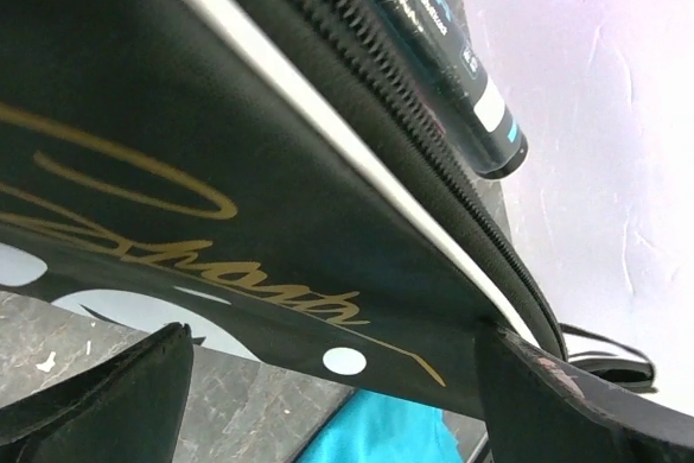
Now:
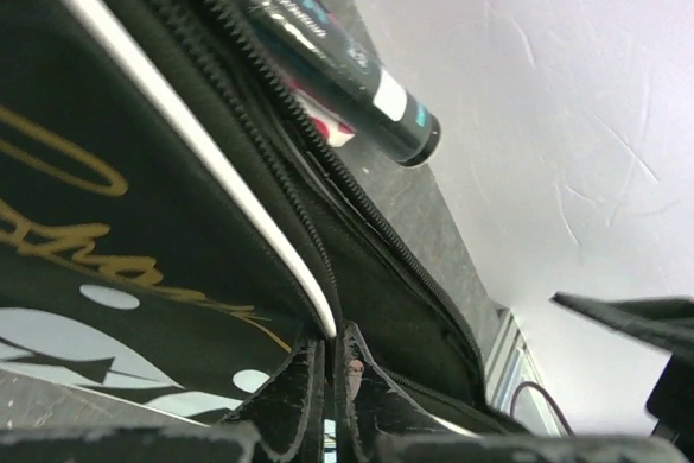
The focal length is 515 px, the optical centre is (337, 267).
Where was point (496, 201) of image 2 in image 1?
[558, 231]
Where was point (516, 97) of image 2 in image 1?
[605, 133]
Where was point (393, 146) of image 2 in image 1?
[477, 155]
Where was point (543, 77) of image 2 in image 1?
[638, 118]
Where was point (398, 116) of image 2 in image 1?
[491, 128]
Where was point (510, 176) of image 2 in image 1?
[579, 209]
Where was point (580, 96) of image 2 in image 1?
[672, 145]
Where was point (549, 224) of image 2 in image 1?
[607, 266]
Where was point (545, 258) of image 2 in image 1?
[594, 298]
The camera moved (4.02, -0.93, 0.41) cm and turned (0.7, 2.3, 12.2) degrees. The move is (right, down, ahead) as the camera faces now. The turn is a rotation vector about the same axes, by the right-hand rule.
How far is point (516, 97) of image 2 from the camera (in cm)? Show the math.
Match in image 1: (605, 133)
Lens distortion: small
With the camera's turn undone = (605, 133) rotated by (-0.7, -2.3, -12.2) degrees = (546, 92)
Shift in x = 546 − 516 = 30 px
Pixels from centre = 546 − 337 = 209 px
Depth = (focal length × move right − pixels from centre × move ahead) ÷ shift = (515 × 4.02 − 209 × 0.41) ÷ 30 = (2070.3 − 85.69) ÷ 30 = 1984.61 ÷ 30 = 66.2 cm
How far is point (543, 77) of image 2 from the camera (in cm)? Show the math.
Match in image 1: (638, 118)
Lens distortion: small
With the camera's turn undone = (638, 118) rotated by (-0.7, -2.3, -12.2) degrees = (574, 71)
Shift in x = 574 − 543 = 31 px
Pixels from centre = 574 − 337 = 237 px
Depth = (focal length × move right − pixels from centre × move ahead) ÷ shift = (515 × 4.02 − 237 × 0.41) ÷ 31 = (2070.3 − 97.17) ÷ 31 = 1973.13 ÷ 31 = 63.6 cm
